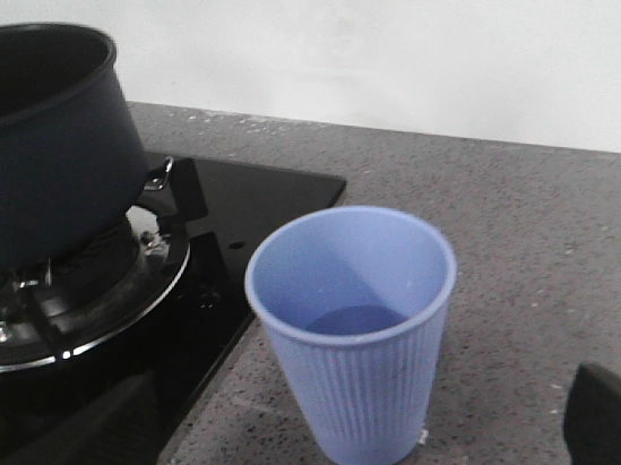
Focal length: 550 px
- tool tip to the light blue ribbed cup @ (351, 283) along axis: 6 inches
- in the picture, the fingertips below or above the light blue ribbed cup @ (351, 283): below
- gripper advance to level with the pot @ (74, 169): 7 inches
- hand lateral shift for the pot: left 6 inches
